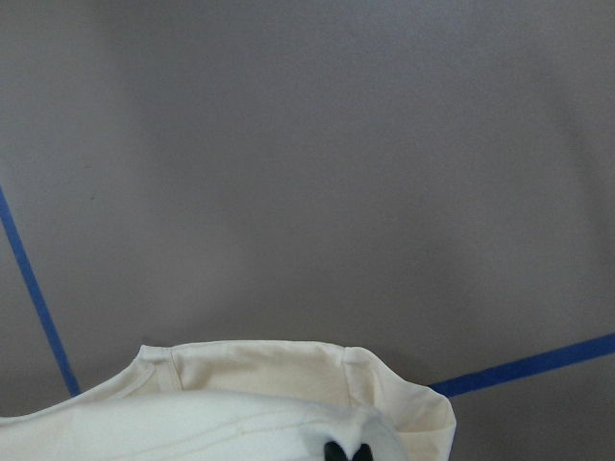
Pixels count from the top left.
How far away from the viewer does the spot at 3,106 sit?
12.4 inches.

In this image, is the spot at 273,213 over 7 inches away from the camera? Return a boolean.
True

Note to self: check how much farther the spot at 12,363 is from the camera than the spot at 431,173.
3.4 inches.

